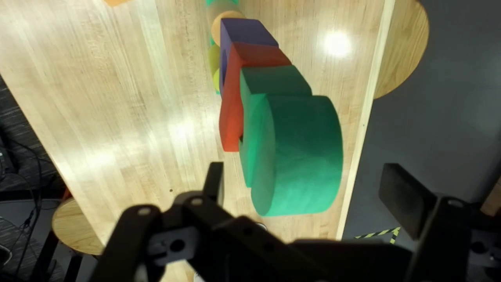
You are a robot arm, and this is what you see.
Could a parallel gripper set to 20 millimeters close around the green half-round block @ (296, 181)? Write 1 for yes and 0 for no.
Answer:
0
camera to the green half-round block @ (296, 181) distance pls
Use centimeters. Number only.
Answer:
15.0
